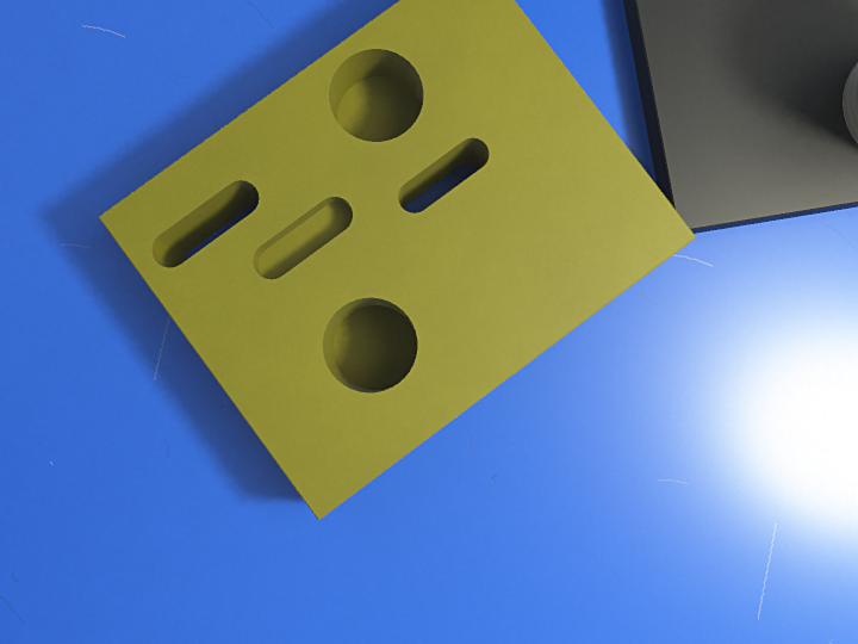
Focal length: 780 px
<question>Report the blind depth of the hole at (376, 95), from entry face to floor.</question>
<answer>about 0.026 m</answer>
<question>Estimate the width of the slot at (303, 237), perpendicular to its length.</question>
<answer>about 0.013 m</answer>
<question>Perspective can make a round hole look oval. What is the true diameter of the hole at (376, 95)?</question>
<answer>about 0.034 m</answer>
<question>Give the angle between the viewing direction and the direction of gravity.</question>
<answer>about 3°</answer>
